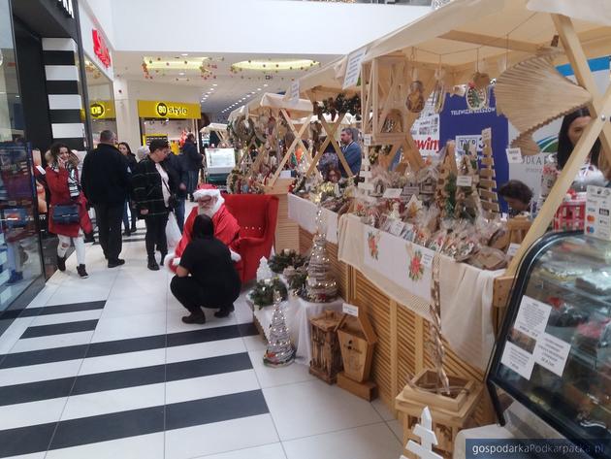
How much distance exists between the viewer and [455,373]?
80.0 inches

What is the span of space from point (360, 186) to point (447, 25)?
1289 mm

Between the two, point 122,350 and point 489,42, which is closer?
point 489,42

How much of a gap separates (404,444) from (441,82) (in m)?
2.26

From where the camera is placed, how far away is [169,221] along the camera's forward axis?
6105mm

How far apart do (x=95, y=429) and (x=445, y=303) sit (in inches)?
79.8

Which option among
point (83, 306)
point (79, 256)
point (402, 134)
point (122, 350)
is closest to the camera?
point (402, 134)

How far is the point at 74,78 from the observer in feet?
21.8

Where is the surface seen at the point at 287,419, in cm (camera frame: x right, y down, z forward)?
(-10, 105, 259)

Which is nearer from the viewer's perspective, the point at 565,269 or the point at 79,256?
the point at 565,269

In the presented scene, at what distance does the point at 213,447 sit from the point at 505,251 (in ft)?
5.57

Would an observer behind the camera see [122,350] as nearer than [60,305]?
Yes

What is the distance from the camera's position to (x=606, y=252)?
1.38 m

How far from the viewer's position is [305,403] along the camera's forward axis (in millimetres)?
2736

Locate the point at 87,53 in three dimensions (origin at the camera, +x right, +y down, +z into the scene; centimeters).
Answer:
(-341, -275, 738)

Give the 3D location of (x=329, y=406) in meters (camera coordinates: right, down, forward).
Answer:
(0.14, 1.01, 2.69)

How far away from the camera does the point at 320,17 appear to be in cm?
1059

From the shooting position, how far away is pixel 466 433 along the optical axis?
1.44 m

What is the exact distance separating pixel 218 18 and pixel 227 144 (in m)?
3.55

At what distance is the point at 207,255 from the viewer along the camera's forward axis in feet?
12.2

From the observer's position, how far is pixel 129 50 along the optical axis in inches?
389

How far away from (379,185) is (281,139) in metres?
3.11

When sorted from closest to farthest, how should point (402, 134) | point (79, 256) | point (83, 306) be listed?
1. point (402, 134)
2. point (83, 306)
3. point (79, 256)
